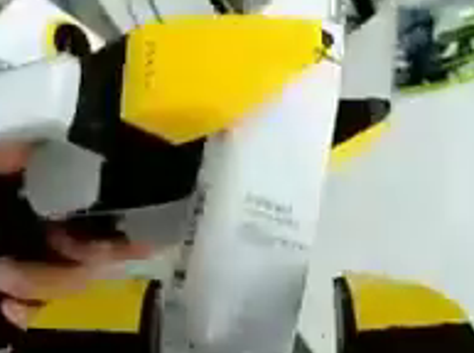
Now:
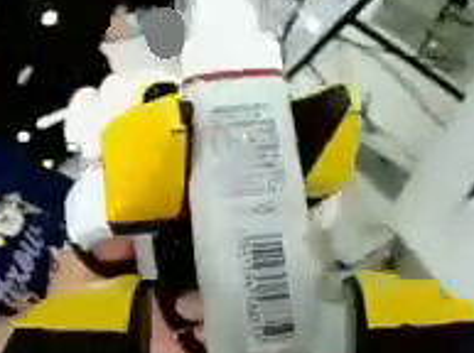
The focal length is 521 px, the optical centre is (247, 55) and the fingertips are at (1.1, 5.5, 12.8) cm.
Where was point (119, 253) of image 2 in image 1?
[13, 158]
